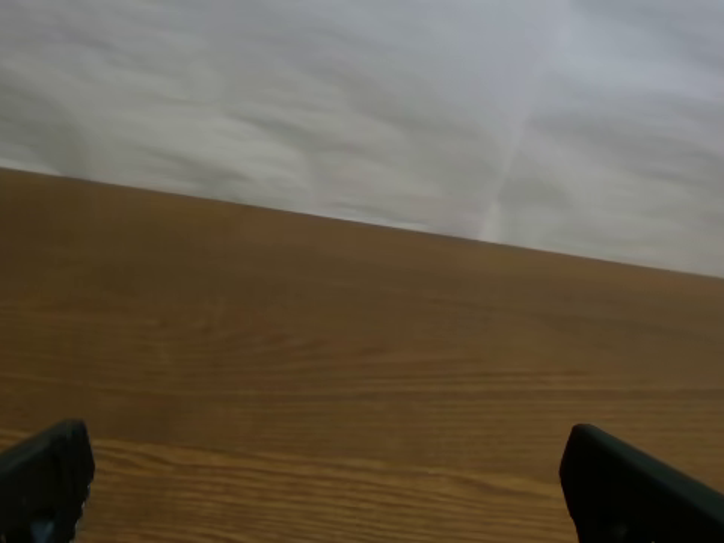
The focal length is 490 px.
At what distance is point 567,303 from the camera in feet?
1.88

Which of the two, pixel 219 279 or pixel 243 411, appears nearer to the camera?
pixel 243 411

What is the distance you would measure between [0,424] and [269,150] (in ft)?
1.37

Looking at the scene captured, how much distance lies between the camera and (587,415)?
1.335ft

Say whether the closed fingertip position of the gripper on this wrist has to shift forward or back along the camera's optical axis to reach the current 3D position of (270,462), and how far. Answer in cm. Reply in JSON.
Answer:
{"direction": "forward", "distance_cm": 20.2}

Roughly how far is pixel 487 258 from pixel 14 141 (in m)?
0.61

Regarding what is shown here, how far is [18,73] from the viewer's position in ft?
1.74

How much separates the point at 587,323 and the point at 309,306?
0.999 ft

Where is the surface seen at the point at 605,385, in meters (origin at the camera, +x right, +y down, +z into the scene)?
(0.215, 0.101, 0.449)

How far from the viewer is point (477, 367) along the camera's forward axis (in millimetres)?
432

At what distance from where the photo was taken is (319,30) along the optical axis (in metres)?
0.54

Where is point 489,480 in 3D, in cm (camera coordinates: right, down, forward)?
(8.3, 13.7, 32.5)

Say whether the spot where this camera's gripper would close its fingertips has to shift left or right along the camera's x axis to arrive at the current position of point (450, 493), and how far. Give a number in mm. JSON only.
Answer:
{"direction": "right", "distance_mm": 62}

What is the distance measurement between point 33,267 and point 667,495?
48.0 cm

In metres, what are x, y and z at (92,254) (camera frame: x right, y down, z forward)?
(-0.260, -0.017, 0.451)

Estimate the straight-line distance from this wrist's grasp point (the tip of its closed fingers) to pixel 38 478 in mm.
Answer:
51

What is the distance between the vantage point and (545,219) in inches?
26.56

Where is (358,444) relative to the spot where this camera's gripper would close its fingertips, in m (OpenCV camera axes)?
(0.005, 0.079, 0.230)

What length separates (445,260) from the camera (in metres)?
0.61

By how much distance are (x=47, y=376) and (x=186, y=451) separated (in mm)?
115

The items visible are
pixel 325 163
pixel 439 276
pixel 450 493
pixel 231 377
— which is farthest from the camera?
pixel 325 163

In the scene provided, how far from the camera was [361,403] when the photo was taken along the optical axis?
0.36 m

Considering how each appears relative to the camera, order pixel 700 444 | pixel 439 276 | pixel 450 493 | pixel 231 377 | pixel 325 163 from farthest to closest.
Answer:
1. pixel 325 163
2. pixel 439 276
3. pixel 700 444
4. pixel 231 377
5. pixel 450 493

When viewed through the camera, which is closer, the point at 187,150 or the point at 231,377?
the point at 231,377

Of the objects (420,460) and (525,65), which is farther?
(525,65)

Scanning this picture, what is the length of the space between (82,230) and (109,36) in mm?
224

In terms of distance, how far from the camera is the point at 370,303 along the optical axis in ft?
1.58
